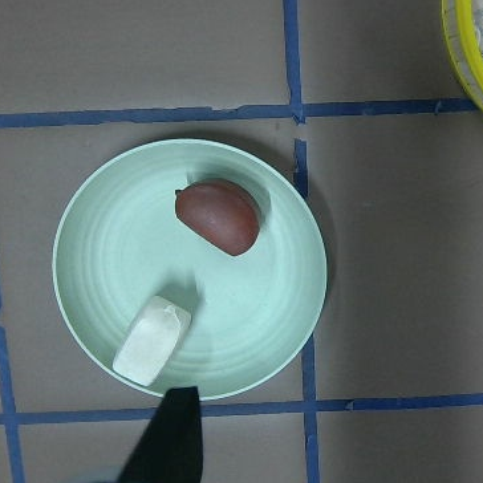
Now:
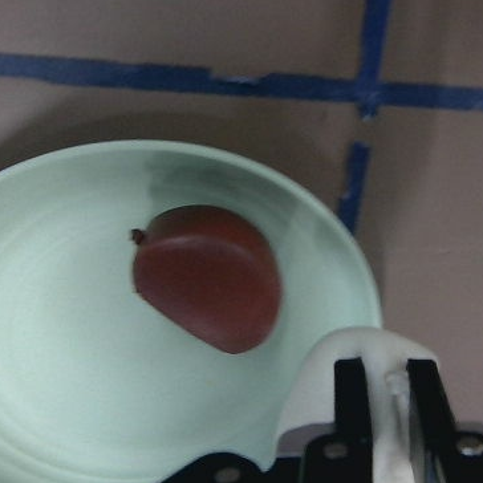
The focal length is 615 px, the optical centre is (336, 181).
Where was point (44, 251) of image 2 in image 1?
[135, 214]
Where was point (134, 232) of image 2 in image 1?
[177, 190]
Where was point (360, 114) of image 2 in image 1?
[296, 123]
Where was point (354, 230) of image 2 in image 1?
[305, 191]
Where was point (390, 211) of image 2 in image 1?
[326, 179]
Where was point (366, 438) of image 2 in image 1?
on the gripper
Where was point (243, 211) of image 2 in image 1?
[236, 182]
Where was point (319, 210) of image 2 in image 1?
[272, 172]
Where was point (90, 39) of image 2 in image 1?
[152, 98]
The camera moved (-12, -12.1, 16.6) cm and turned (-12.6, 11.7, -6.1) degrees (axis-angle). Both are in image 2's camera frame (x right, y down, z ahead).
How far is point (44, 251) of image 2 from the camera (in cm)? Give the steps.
Match in image 1: (135, 214)
Lens distortion: small
Without the rotation = (135, 214) rotated by (12.6, -11.7, 6.1) degrees = (-17, 43)
Disparity in y = 43 - 251 = -208 px
Pixels from centre = 43 - 181 = -138 px
Depth = (focal length * move down - pixels from centre * move ahead) / disparity = (615 * (-12.1) - (-138) * 16.6) / (-208) = (-7441.5 - (-2290.8)) / (-208) = -5150.7 / (-208) = 24.8 cm
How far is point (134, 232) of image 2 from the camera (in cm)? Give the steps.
Match in image 1: (177, 190)
Lens distortion: small
Without the rotation = (177, 190) rotated by (12.6, -11.7, 6.1) degrees = (35, 22)
Disparity in y = 22 - 232 = -210 px
Pixels from centre = 22 - 181 = -159 px
Depth = (focal length * move down - pixels from centre * move ahead) / disparity = (615 * (-12.1) - (-159) * 16.6) / (-210) = (-7441.5 - (-2639.4)) / (-210) = -4802.1 / (-210) = 22.9 cm
